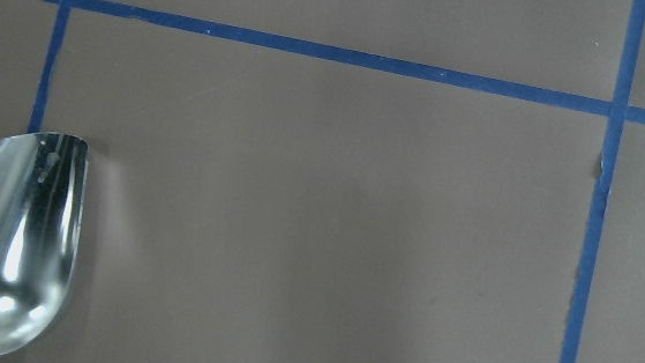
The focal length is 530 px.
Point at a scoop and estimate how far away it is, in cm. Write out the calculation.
Location: (42, 164)
Endpoints: (43, 133), (43, 332)
Size in the image = 332 - 133 = 199 px
True size ≈ 13.9 cm
Depth = focal length × true size / size in the image = 530 × 13.9 / 199 = 37.0 cm
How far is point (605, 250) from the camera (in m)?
0.35
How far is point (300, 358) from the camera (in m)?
0.37
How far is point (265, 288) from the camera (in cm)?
37.2
